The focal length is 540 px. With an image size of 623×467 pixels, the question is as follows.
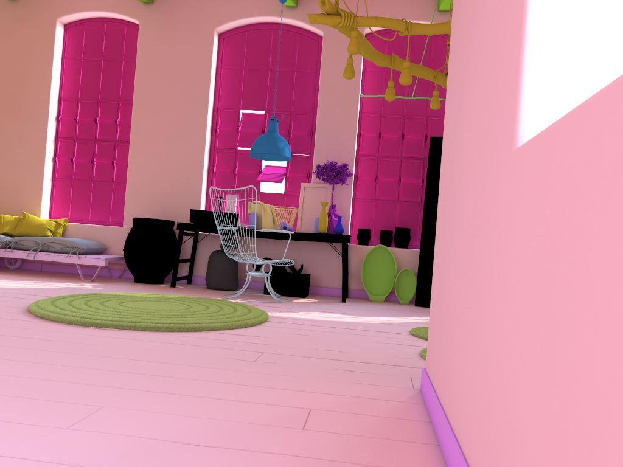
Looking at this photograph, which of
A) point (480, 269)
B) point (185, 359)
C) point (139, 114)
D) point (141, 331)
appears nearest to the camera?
point (480, 269)

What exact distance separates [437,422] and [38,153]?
740 centimetres

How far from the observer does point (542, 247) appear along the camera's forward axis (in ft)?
3.17

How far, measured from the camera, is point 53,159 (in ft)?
25.8

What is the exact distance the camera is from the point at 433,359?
7.68 feet

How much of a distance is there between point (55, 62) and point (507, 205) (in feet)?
26.4

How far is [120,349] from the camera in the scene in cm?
300

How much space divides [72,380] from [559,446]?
2.09 m

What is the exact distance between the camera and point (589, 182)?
777 mm

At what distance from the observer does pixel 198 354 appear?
3041mm

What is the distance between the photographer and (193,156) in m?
7.41

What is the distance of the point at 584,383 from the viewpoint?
29.1 inches

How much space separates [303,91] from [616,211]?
7113 mm

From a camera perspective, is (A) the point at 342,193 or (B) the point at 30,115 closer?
(A) the point at 342,193

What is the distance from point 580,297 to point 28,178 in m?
8.24

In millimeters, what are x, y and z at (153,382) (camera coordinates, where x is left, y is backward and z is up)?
(706, -2403, -637)

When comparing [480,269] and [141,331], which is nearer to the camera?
[480,269]

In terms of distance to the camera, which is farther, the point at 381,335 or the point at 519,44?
the point at 381,335

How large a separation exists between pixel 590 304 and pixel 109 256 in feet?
23.0

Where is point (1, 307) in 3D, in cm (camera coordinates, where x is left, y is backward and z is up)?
(238, -414, -52)

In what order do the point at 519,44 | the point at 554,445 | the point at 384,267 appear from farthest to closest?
the point at 384,267, the point at 519,44, the point at 554,445

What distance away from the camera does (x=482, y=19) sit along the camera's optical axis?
1.76 metres

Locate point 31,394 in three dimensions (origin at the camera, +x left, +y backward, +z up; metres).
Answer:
(1.10, -2.11, -0.61)
